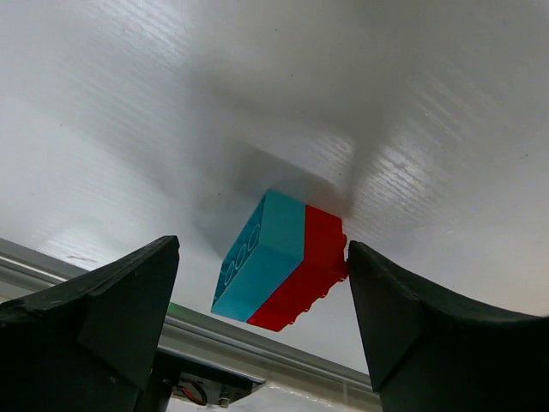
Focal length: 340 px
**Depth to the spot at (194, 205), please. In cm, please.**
~16.3cm

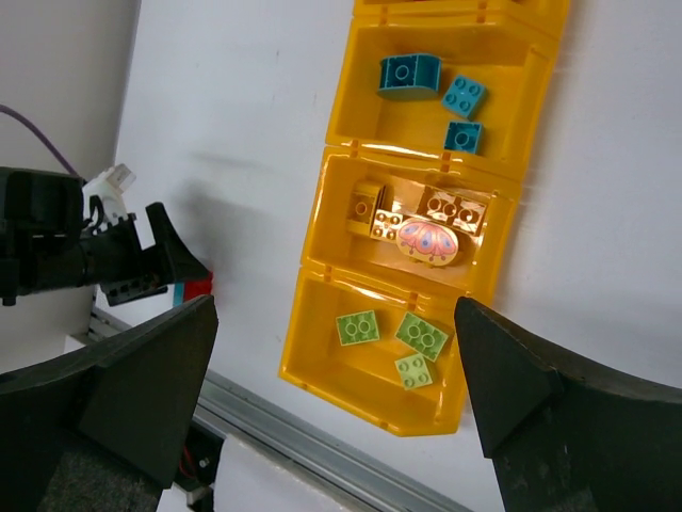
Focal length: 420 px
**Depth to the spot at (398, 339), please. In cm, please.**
~44.4cm

